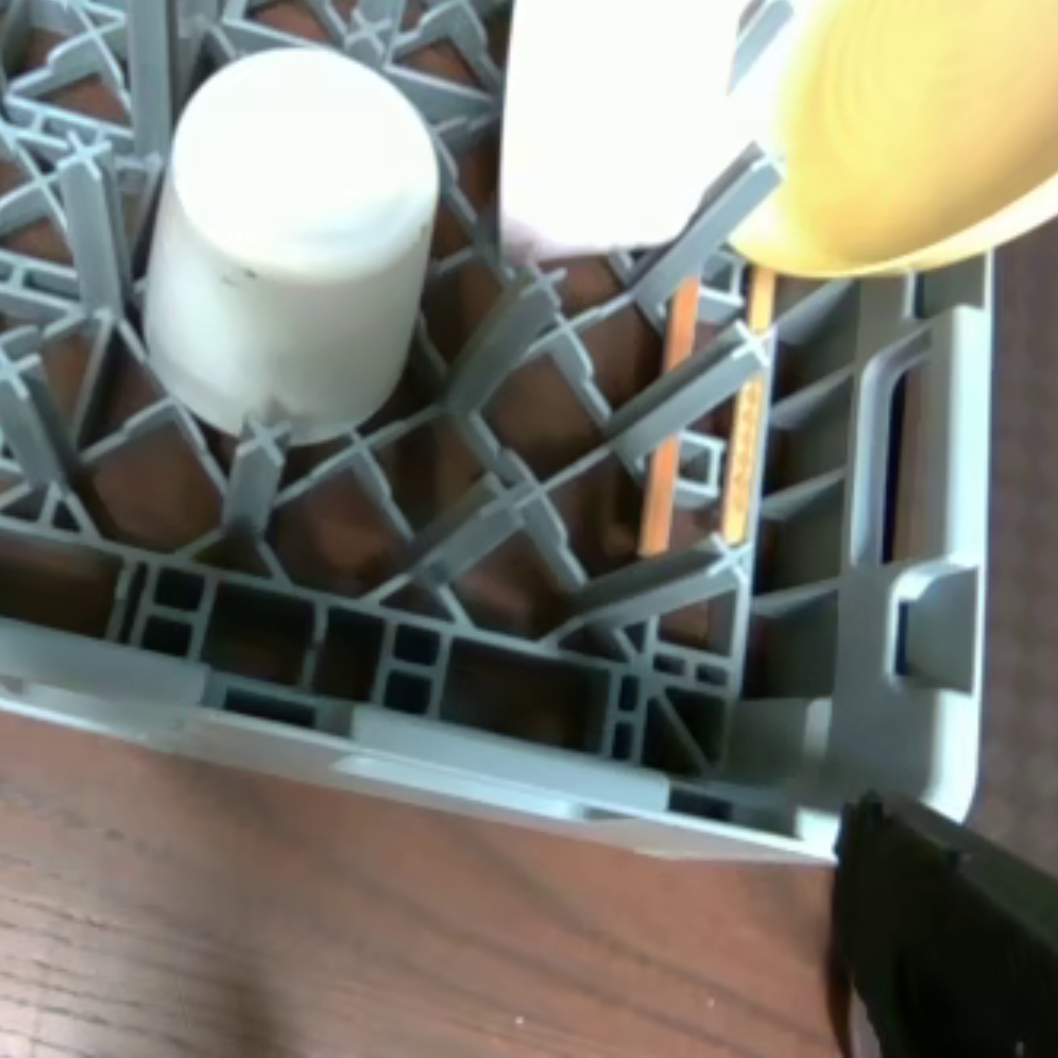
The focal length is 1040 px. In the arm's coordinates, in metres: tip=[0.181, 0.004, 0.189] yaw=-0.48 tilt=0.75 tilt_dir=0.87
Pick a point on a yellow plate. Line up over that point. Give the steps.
Yellow plate: pixel (1027, 36)
Where the gripper would land: (235, 804)
Gap right in the picture: about 0.174 m
Gap up in the picture: about 0.183 m
Picture right, in the arm's axes = (cos(yaw), sin(yaw)) = (cos(-0.48), sin(-0.48)) = (0.887, -0.462)
Picture up, in the arm's axes = (-sin(yaw), cos(yaw)) = (0.462, 0.887)
Move = gap right * picture right + gap up * picture up = 0.174 * (0.887, -0.462) + 0.183 * (0.462, 0.887) = (0.239, 0.082) m
Target = tip + move = (0.181, 0.004) + (0.239, 0.082) = (0.420, 0.086) m
Length of the move = sqrt(0.239^2 + 0.082^2) = 0.253 m
Already lined up (within 0.02 m)? 0.253 >= 0.02, so no
